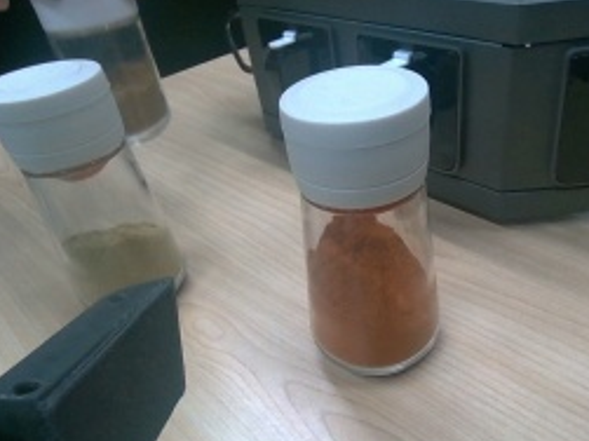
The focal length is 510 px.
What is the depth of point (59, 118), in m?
0.237
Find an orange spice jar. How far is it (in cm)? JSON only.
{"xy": [355, 109], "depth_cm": 18.5}
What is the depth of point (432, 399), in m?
0.251
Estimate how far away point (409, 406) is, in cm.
25.0
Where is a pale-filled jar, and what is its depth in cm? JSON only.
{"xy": [45, 104], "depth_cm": 23.1}
